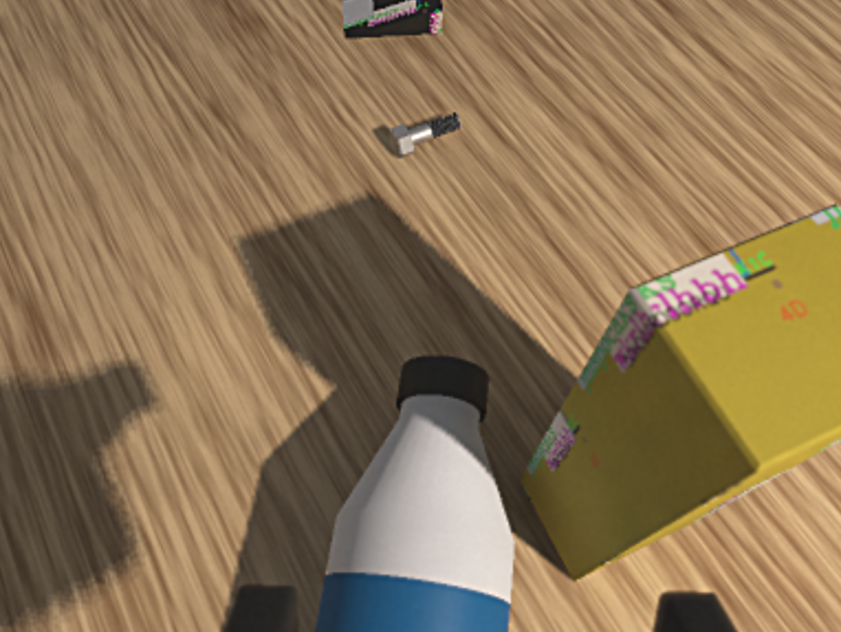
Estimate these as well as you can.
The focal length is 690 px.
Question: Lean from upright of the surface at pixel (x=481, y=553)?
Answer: about 54 degrees

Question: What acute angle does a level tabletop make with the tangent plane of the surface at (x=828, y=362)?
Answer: about 0 degrees

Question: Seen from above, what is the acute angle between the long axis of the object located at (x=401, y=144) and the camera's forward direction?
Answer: about 61 degrees

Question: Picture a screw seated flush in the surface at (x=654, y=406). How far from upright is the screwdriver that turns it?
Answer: about 90 degrees

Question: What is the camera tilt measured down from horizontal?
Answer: about 61 degrees

